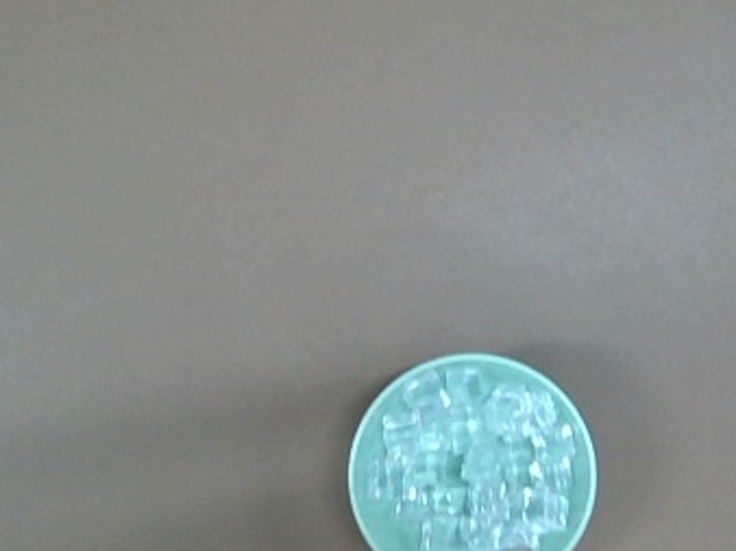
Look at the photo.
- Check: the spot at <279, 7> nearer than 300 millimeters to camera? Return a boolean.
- false
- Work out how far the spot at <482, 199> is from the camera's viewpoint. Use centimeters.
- 50 centimeters
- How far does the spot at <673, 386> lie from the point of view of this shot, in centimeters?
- 48 centimeters
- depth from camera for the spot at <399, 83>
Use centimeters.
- 51 centimeters
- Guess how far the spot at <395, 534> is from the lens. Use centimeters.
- 46 centimeters
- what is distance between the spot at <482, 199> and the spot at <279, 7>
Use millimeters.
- 161 millimeters
